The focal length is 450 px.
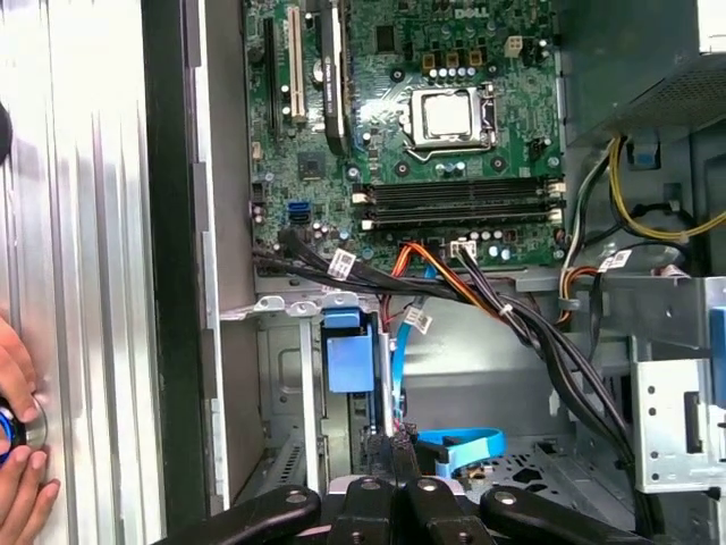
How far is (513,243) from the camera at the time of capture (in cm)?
35.0

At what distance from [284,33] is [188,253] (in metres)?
0.242

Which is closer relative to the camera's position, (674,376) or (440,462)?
(440,462)

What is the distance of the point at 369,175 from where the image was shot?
354 mm

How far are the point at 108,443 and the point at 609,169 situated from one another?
1.511ft

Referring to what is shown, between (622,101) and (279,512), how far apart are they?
30.1 cm

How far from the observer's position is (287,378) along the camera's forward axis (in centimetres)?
36.8

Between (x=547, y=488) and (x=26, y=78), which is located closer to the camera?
(x=547, y=488)

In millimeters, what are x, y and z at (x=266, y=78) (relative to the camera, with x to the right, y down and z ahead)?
(-77, -157, 354)

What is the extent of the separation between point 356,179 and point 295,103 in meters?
0.074

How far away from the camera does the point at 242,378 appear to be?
31.5 cm

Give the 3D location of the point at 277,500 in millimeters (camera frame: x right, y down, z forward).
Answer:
(-20, 52, 104)

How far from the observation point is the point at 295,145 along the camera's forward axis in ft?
1.165

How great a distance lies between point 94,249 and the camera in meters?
0.377

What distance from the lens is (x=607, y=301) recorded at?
0.949ft

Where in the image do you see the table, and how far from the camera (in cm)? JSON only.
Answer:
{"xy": [81, 227], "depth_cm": 37.7}

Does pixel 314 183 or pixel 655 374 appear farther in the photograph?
pixel 314 183

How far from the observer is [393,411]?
0.741 feet
